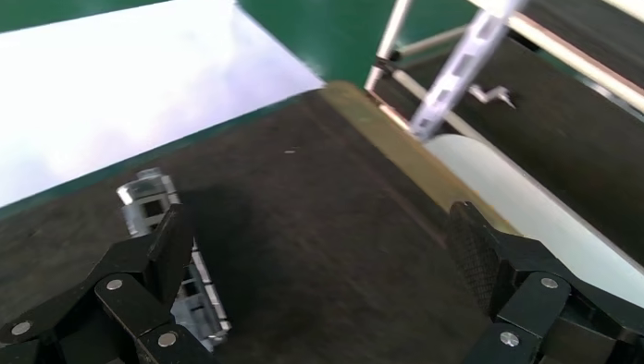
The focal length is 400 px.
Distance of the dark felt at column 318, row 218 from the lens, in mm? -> It's 329mm away.
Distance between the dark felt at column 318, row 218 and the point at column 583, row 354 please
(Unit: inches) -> I'd say 9.4in.
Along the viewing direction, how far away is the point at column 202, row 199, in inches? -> It's roughly 12.3in from the lens.
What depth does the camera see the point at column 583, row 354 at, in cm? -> It's 10.2cm away.
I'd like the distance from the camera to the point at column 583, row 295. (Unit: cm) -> Its depth is about 10.5cm.
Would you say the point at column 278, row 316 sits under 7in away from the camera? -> no
